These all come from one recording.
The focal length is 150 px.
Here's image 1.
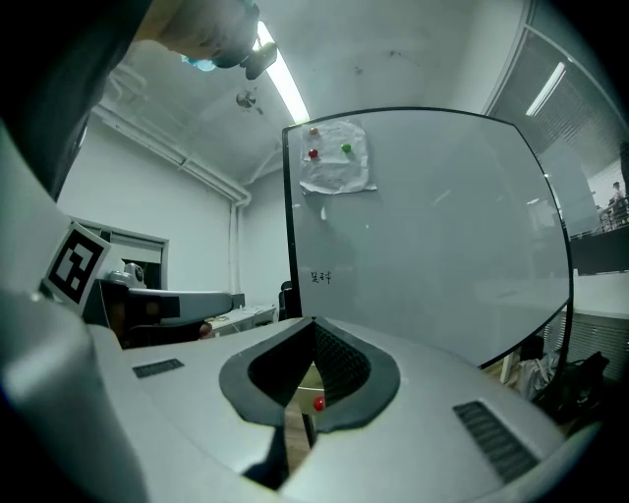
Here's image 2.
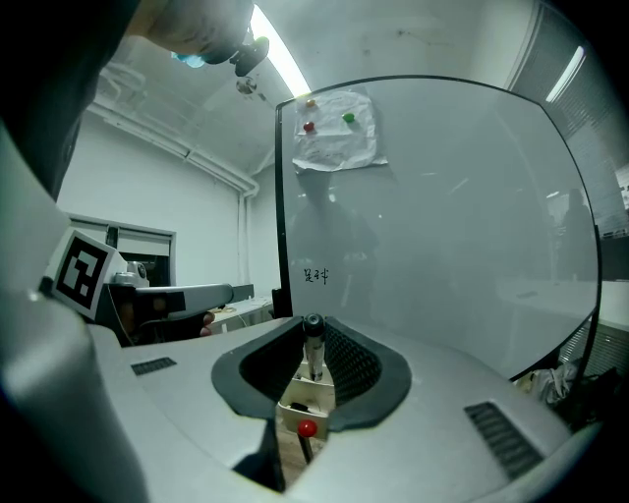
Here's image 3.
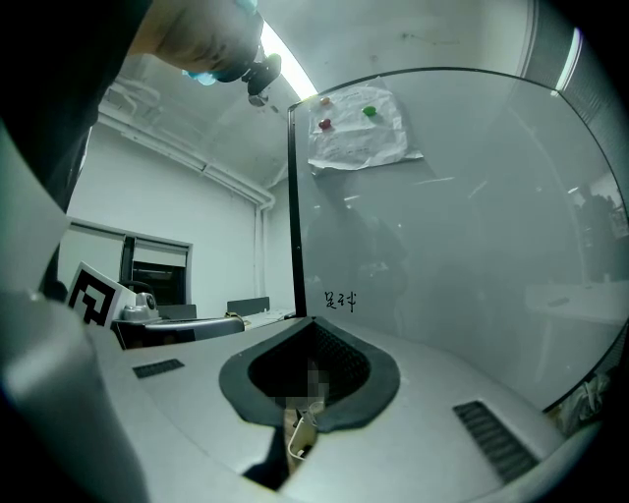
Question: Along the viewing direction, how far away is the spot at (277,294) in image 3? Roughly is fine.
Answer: 2.7 meters

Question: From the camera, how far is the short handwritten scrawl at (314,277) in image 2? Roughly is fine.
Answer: 0.3 meters

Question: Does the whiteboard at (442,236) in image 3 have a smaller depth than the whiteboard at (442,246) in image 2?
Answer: Yes

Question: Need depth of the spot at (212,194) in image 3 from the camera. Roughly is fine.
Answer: 2.1 meters

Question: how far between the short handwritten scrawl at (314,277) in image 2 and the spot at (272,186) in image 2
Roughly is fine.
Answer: 2.9 meters

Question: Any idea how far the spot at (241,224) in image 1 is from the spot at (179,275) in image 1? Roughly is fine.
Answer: 1.6 meters

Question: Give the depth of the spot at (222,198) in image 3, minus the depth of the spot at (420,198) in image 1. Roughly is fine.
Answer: 1.9 meters

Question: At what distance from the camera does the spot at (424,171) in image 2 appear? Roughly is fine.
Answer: 0.2 meters

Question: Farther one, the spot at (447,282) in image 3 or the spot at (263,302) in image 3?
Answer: The spot at (263,302) in image 3

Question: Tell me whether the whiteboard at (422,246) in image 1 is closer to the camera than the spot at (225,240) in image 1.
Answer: Yes

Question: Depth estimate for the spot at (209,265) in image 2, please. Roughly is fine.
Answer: 2.1 meters

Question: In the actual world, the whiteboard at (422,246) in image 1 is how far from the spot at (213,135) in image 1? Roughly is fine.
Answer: 3.0 meters

